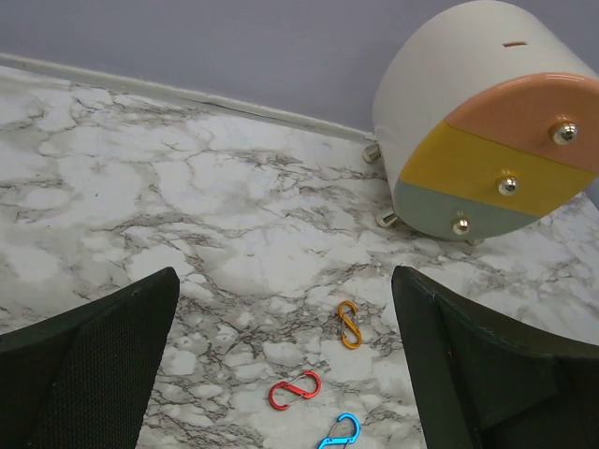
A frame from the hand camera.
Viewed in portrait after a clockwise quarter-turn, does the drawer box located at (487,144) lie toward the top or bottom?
Bottom.
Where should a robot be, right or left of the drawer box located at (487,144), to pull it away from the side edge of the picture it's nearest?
Left.
